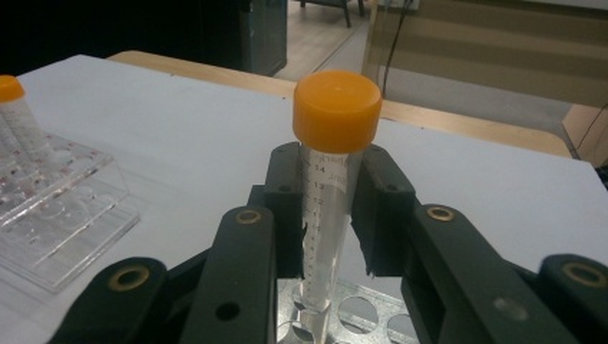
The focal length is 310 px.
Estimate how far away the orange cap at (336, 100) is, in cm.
6.8
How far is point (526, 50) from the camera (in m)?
1.265
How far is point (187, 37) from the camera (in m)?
1.367
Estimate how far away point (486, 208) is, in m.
0.309
